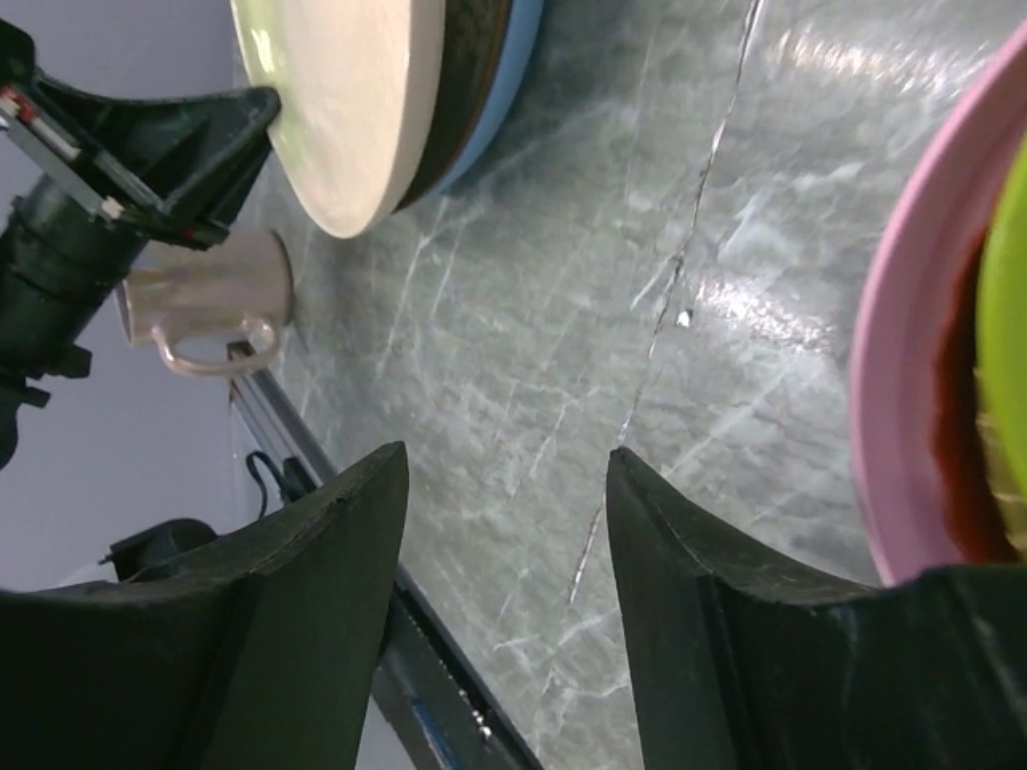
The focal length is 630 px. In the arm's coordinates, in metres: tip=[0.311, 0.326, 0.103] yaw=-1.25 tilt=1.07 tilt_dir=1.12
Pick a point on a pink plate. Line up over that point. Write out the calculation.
Pink plate: pixel (915, 401)
Going straight down, the gripper lands at: (729, 404)
Offset right in the image ~ 0.063 m
Offset up in the image ~ 0.017 m
Image right, in the arm's axes = (cos(yaw), sin(yaw)) = (cos(-1.25), sin(-1.25)) = (0.315, -0.949)
Image up, in the arm's axes = (-sin(yaw), cos(yaw)) = (0.949, 0.315)
Move = offset right * image right + offset up * image up = 0.063 * (0.315, -0.949) + 0.017 * (0.949, 0.315) = (0.036, -0.054) m
Goal = tip + move = (0.311, 0.326) + (0.036, -0.054) = (0.347, 0.272) m
Distance to move = sqrt(0.036**2 + (-0.054)**2) = 0.065 m
Lined up already (within 0.02 m)? 0.065 >= 0.02, so no
